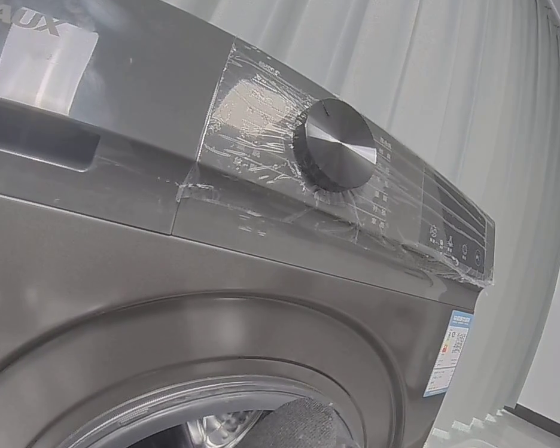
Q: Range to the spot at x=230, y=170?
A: About 166 millimeters.
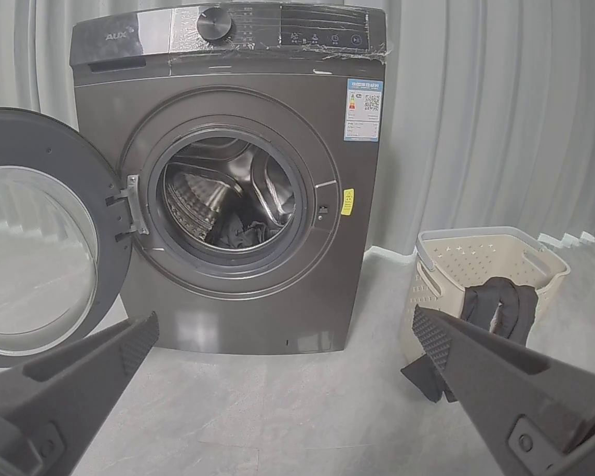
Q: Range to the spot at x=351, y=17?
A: About 347 millimeters.
